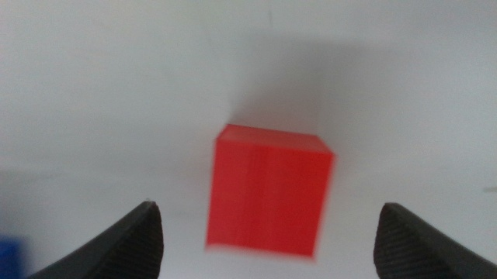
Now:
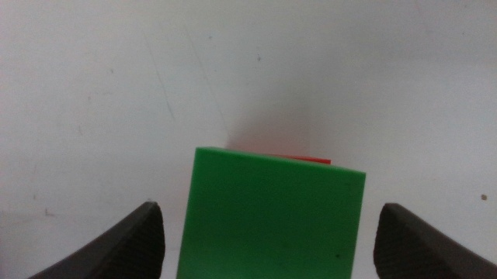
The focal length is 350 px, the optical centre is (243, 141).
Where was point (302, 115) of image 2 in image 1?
[313, 89]
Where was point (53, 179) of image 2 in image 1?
[54, 141]
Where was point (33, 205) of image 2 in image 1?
[36, 166]
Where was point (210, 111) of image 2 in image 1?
[214, 79]
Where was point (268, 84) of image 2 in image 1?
[278, 52]
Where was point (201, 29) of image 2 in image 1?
out of view
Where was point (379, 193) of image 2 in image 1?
[385, 174]
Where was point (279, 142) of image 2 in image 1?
[285, 116]
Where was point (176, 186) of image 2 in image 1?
[177, 155]
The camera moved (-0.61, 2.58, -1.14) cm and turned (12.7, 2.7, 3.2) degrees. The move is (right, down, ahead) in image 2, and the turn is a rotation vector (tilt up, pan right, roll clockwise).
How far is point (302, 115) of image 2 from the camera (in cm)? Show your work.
Match in image 1: (313, 89)
Lens distortion: small
Without the rotation = (313, 89) rotated by (-12.7, -2.7, -3.2) degrees = (295, 164)
Parallax in y = 164 - 115 = 49 px
Pixels from centre = 164 - 141 = 23 px
Depth = (focal length · move down - pixels from centre · move ahead) / parallax = (350 · 2.58 - 23 · (-1.14)) / 49 = (903 - (-26.22)) / 49 = 929.22 / 49 = 19.0 cm
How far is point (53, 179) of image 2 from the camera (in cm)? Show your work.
Match in image 1: (54, 141)
Lens distortion: small
Without the rotation = (54, 141) rotated by (-12.7, -2.7, -3.2) degrees = (29, 233)
Parallax in y = 233 - 179 = 54 px
Pixels from centre = 233 - 141 = 92 px
Depth = (focal length · move down - pixels from centre · move ahead) / parallax = (350 · 2.58 - 92 · (-1.14)) / 54 = (903 - (-104.88)) / 54 = 1007.88 / 54 = 18.7 cm
